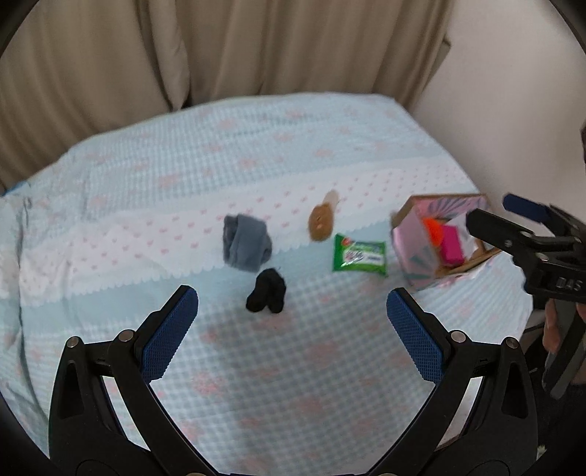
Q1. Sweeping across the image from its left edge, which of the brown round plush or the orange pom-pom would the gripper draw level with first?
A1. The brown round plush

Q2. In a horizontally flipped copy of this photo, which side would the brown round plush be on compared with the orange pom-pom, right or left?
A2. Right

